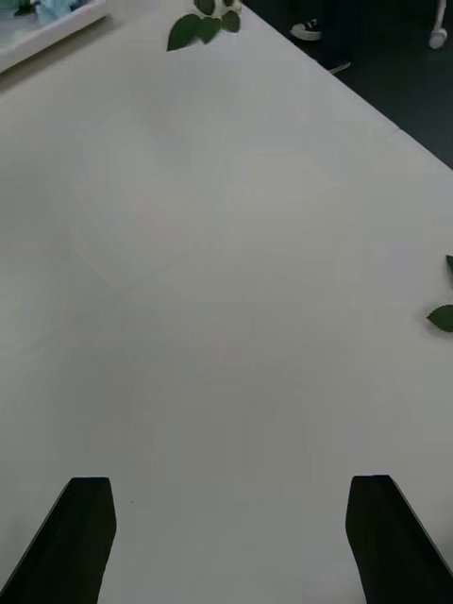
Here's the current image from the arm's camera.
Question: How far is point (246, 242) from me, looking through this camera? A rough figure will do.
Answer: 17 in.

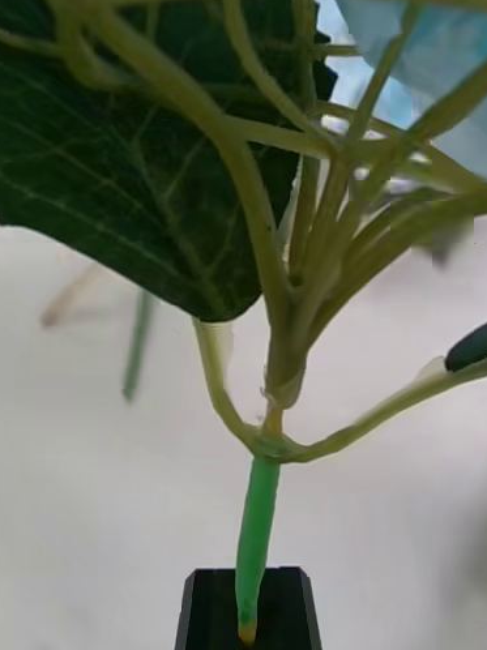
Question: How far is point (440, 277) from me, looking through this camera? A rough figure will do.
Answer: 11 in.

